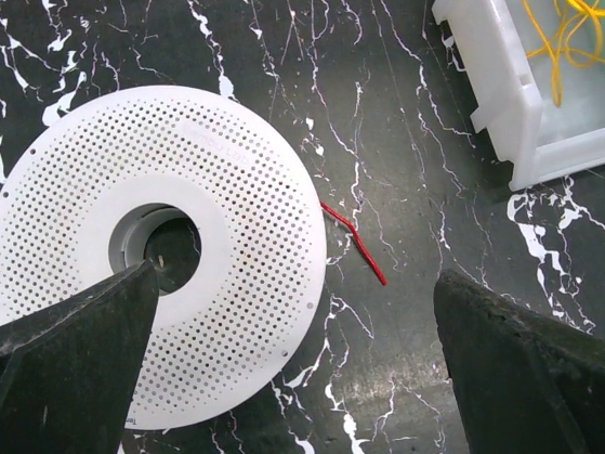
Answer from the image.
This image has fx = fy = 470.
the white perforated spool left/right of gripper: Left
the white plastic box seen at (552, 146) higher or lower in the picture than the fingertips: Higher
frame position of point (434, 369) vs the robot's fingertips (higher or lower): Lower
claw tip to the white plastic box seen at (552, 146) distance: 23.1 cm
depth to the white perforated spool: 27.8 cm
